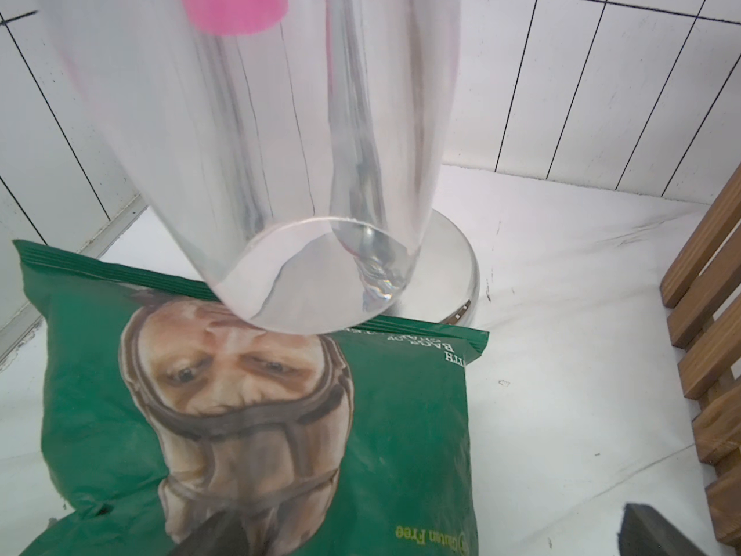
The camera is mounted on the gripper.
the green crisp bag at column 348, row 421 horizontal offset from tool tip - left 0.024 metres
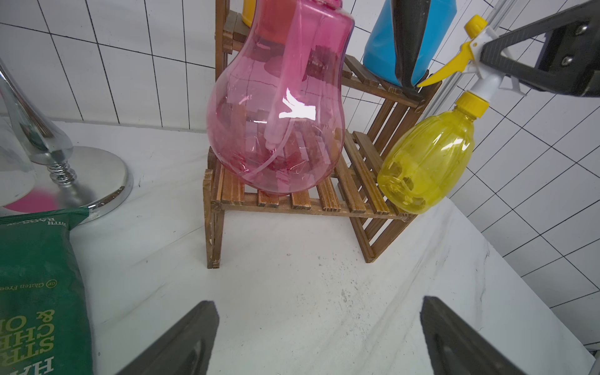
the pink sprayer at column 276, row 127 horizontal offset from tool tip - left 0.030 metres
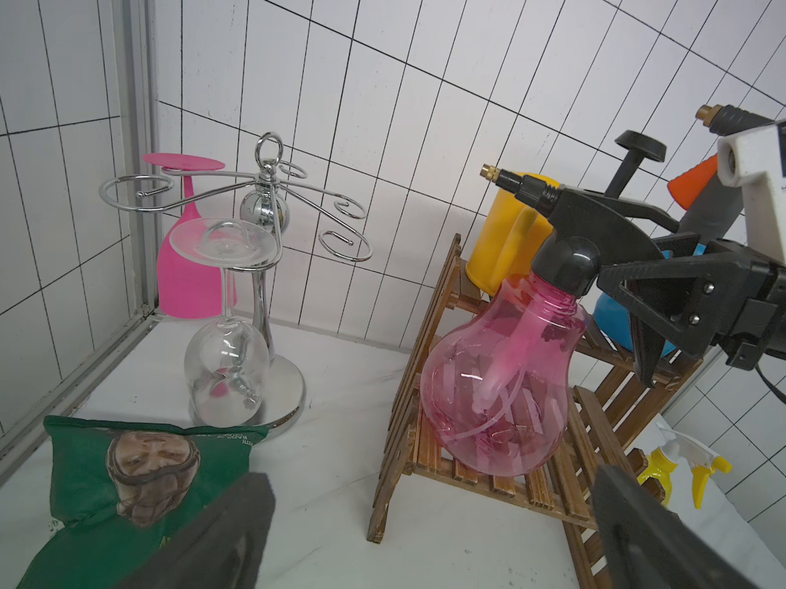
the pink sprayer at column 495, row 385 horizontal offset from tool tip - right 0.066 metres
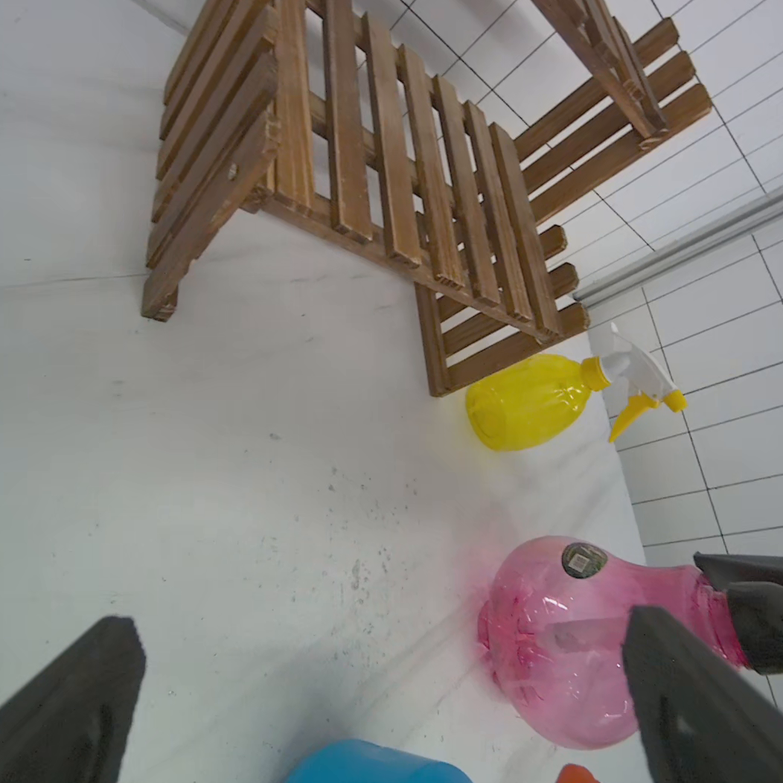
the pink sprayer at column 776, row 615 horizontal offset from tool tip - right 0.251 metres
